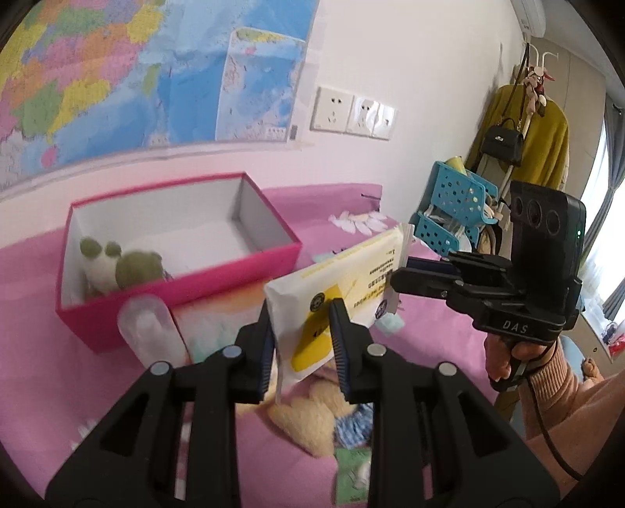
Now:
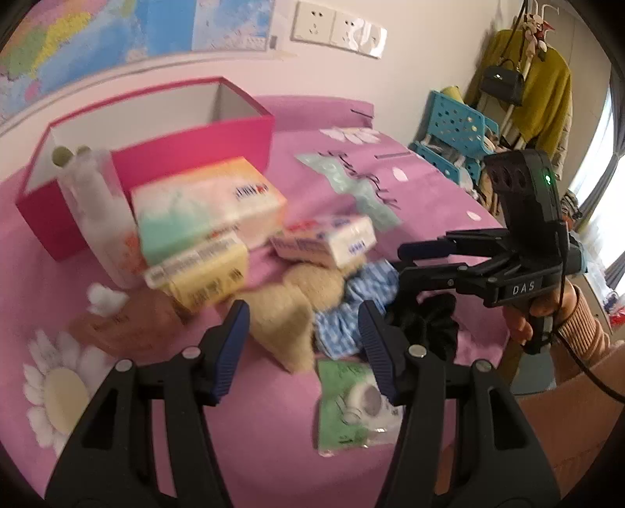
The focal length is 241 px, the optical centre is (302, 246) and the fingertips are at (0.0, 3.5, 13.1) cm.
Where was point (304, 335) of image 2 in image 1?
[327, 435]
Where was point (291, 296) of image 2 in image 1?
[318, 410]
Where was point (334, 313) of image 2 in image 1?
[350, 419]
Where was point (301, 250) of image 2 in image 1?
[324, 369]
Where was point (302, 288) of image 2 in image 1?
[328, 404]
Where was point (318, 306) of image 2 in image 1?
[338, 415]
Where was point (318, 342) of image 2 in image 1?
[338, 440]
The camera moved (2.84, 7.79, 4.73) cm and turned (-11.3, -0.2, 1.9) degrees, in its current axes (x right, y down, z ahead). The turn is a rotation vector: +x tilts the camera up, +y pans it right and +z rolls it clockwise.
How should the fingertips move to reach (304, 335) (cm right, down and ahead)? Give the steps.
Match in image 1: (327, 435)
Lens distortion: too large to triangulate
Estimated depth ≈ 15.2 cm
Right of the camera ≈ 0.1 cm
Down from the camera ≈ 5.9 cm
From the fingertips = (right, down, depth) - fingertips = (0.1, 5.9, 15.2) - (0.0, 3.5, 13.1) = (0.1, 2.4, 2.1) cm
Between the fingers? no
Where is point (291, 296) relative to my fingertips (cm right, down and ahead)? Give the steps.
Match in image 1: (318, 410)
Lens distortion: too large to triangulate
Estimated depth ≈ 15.5 cm
Right of the camera = (x - centre x) × depth / focal length = (291 - 302) × 15.5 / 241 = -0.7 cm
Down from the camera = (y - centre y) × depth / focal length = (296 - 246) × 15.5 / 241 = 3.2 cm
From the fingertips = (right, down, depth) - fingertips = (-0.7, 3.2, 15.5) - (0.0, 3.5, 13.1) = (-0.7, -0.3, 2.4) cm
Between the fingers? no
